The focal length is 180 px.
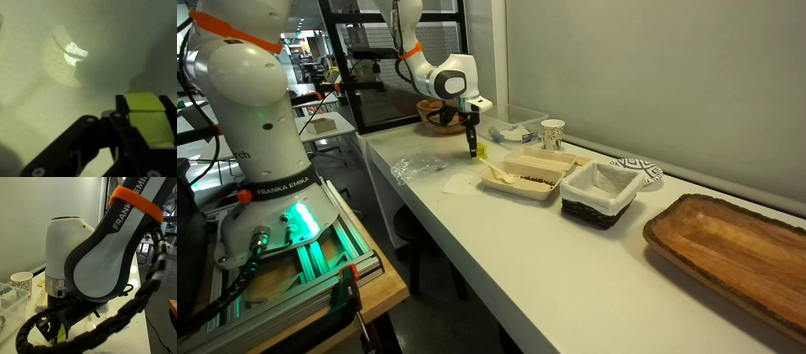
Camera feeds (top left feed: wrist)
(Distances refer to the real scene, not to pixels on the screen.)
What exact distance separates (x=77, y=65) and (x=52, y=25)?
0.040 meters

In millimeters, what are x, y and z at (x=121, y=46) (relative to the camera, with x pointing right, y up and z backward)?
(30, 39, -162)

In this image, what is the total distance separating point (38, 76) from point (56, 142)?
3.65 inches

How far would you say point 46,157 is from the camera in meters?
0.089

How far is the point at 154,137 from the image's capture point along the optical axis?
0.121 metres

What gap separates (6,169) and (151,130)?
181 millimetres

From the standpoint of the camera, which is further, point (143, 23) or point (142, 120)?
point (143, 23)

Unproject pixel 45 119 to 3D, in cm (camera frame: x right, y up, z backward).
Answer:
(-4.5, -3.2, -19.4)

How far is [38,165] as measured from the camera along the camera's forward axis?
8.4 centimetres

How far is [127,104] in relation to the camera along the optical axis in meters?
0.149

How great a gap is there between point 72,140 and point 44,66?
0.305ft

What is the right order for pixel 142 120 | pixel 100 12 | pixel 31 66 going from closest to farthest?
1. pixel 142 120
2. pixel 100 12
3. pixel 31 66

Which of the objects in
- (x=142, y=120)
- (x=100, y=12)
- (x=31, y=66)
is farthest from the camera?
(x=31, y=66)

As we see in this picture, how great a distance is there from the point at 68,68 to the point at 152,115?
0.087m

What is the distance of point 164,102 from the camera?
0.491 ft

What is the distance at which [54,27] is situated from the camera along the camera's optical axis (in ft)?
0.522

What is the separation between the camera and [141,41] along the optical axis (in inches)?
6.28

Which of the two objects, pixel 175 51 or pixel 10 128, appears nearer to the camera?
pixel 175 51

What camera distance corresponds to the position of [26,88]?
0.182 metres

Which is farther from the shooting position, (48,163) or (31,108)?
(31,108)

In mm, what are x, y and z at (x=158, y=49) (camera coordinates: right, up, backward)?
(65, 36, -162)

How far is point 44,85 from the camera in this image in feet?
0.591

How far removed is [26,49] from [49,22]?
0.106ft
